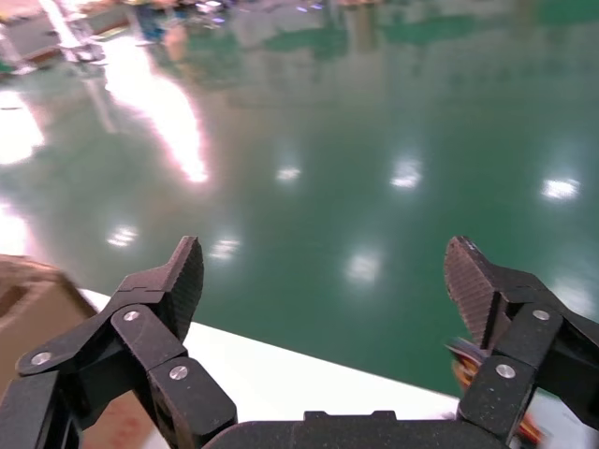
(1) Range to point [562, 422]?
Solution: From the viewpoint of this photo, point [562, 422] is 31.0 centimetres away.
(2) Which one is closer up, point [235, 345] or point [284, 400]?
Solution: Looking at point [235, 345] and point [284, 400], what sits nearer the lens is point [284, 400].
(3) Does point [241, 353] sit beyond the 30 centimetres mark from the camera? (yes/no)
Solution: yes
